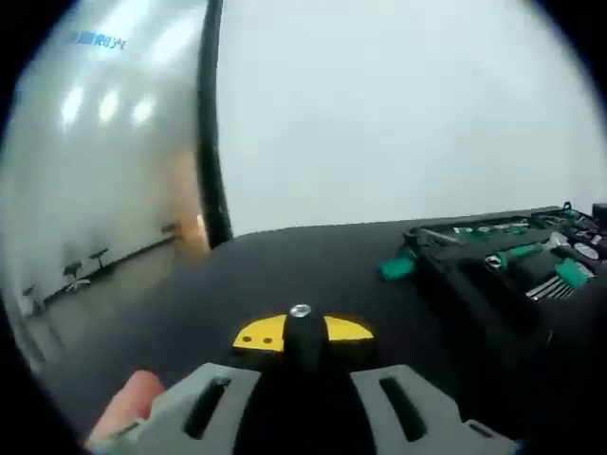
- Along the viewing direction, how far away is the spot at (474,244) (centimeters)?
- 17.0 centimeters or so.
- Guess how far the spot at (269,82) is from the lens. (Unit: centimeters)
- 43.6 centimeters from the camera.
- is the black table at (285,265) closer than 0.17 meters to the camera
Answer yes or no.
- No.
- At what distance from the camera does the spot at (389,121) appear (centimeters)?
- Somewhere near 40.8 centimeters.
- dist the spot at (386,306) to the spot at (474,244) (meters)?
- Roughly 0.131 meters in a straight line.
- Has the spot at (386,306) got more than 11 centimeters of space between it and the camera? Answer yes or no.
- Yes.
